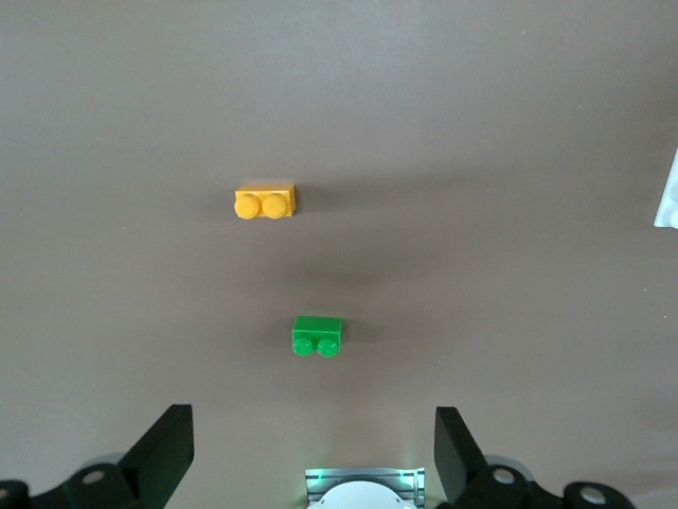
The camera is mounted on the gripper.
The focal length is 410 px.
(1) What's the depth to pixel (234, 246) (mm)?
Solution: About 528 mm
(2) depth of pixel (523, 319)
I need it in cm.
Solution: About 55.6 cm
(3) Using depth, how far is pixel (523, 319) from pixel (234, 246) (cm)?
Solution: About 39.8 cm
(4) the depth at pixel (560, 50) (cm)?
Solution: About 43.5 cm
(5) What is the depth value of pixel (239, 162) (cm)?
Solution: About 48.9 cm
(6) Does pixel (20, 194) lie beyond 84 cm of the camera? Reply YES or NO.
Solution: NO
